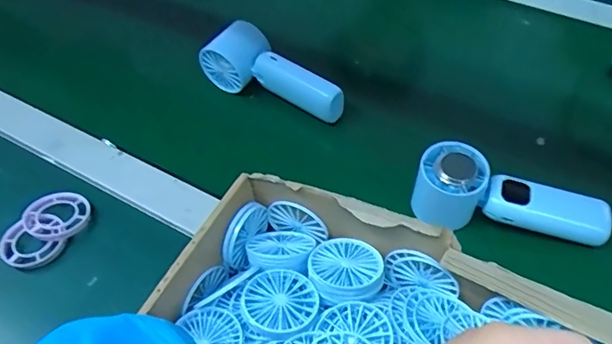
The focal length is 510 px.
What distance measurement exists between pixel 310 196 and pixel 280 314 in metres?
0.084

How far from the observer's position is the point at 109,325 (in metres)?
0.243

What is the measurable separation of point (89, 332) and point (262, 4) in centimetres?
85.0

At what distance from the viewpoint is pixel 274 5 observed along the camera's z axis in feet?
3.273

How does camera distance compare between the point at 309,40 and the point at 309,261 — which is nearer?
the point at 309,261

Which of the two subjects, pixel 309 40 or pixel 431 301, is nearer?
pixel 431 301

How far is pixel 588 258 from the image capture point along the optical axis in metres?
0.824

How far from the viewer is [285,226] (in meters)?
0.409

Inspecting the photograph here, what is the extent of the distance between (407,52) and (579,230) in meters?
0.887

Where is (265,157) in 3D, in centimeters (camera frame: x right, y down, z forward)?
(-9.7, -3.4, 131.4)

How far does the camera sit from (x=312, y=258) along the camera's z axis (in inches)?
14.05

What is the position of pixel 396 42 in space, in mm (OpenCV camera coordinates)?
(208, -293, 1182)

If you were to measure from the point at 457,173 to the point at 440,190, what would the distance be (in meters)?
0.019

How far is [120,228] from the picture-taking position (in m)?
0.449

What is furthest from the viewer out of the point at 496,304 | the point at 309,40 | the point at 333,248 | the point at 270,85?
the point at 309,40

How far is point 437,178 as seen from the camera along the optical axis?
398 millimetres

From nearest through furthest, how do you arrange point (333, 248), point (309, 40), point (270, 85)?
point (333, 248)
point (270, 85)
point (309, 40)

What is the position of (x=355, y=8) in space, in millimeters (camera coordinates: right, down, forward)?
(104, -334, 1076)

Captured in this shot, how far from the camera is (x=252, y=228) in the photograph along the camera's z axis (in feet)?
1.266

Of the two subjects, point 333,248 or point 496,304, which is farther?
point 333,248

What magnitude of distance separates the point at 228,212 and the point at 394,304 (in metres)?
0.131

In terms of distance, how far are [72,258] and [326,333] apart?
0.778ft

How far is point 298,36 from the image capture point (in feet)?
3.502
